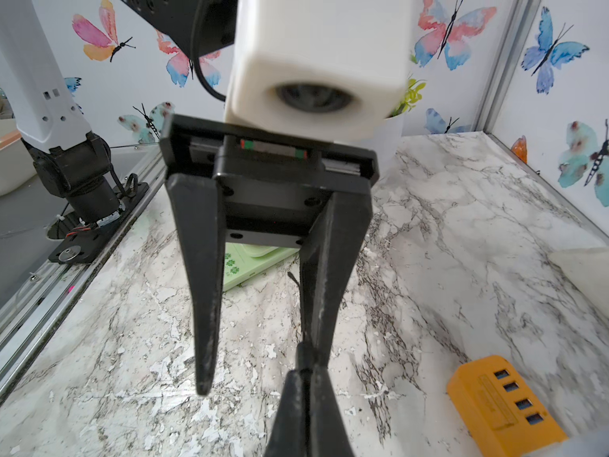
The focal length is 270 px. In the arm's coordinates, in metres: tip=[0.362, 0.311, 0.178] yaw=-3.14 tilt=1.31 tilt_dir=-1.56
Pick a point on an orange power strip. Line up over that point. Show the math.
Orange power strip: pixel (512, 426)
Going straight down, the gripper lands at: (301, 386)
Offset right in the picture ≈ 0.150 m
Offset up in the picture ≈ 0.024 m, after correcting for the viewing angle (in raw pixels, the point is below the landing spot)
Picture right, in the arm's axes = (cos(yaw), sin(yaw)) = (cos(-3.14), sin(-3.14)) = (-1.000, -0.002)
Picture up, in the arm's axes = (-sin(yaw), cos(yaw)) = (0.002, -1.000)
Move = offset right × picture right + offset up × picture up = 0.150 × (-1.000, -0.002) + 0.024 × (0.002, -1.000) = (-0.150, -0.024) m
New position = tip + move = (0.362, 0.311) + (-0.150, -0.024) = (0.212, 0.287) m
Distance to move = √((-0.150)² + (-0.024)²) = 0.152 m
Lined up before the move (within 0.02 m)? 0.152 ≥ 0.02, so no
